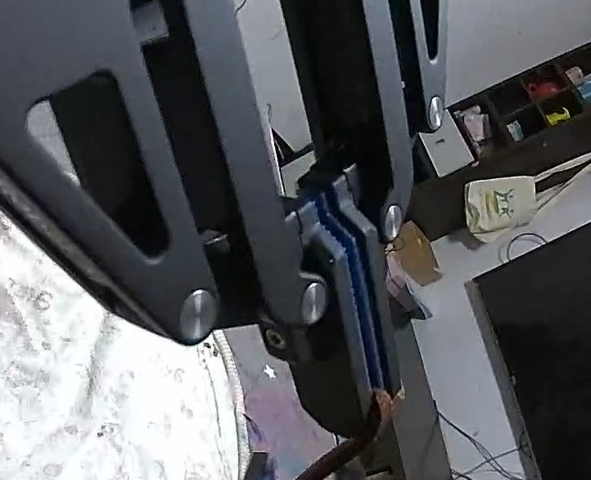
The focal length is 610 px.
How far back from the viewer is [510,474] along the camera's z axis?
2.132 m

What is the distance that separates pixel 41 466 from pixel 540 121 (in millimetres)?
2574

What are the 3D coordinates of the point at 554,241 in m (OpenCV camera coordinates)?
(1.108, -0.015, 2.457)

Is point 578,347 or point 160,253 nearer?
point 160,253

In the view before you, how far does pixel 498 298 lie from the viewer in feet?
8.156

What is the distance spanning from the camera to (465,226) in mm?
2744

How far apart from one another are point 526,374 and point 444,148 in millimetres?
1026

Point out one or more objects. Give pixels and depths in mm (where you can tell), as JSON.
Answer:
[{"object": "white cloth", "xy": [78, 364], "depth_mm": 345}, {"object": "brown lace", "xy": [331, 466]}]

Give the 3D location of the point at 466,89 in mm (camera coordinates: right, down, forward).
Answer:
(761, -694, 2628)

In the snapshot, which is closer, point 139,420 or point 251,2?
point 139,420

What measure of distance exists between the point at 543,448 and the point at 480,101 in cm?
152.8

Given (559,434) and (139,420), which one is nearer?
(139,420)

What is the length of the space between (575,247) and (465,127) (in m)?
0.715

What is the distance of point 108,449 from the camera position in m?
0.333

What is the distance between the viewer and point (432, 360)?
254.7 cm

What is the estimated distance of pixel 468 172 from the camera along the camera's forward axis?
2537 mm

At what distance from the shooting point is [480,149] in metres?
2.577

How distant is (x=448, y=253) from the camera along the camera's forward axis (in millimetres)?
2745
